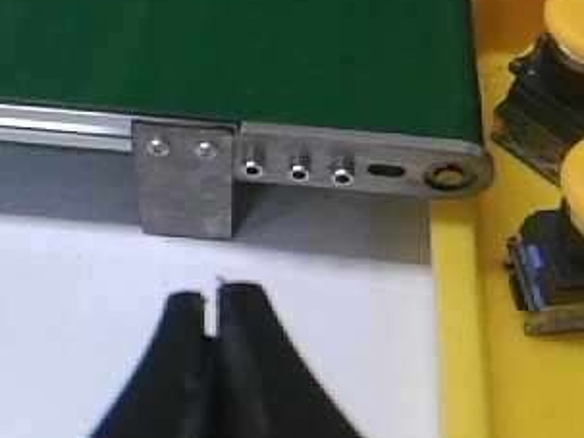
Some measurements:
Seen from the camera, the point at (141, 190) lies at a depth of 325 millimetres.
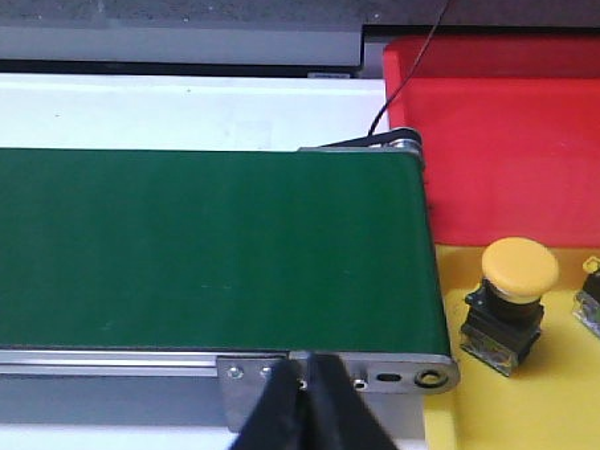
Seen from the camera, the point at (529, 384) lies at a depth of 371 millimetres.
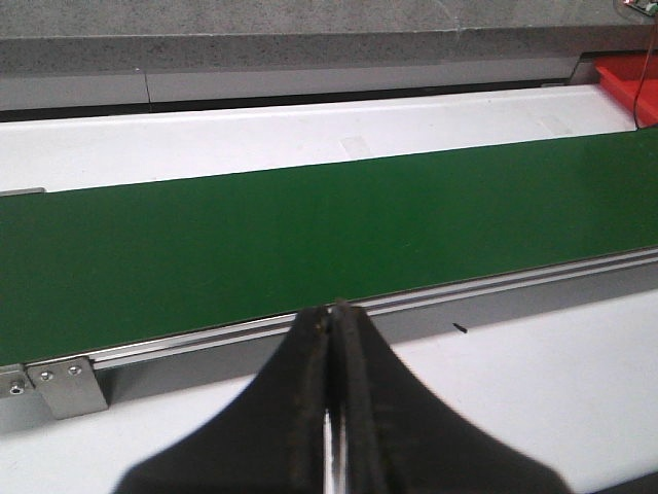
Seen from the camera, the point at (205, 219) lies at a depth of 392 millimetres.
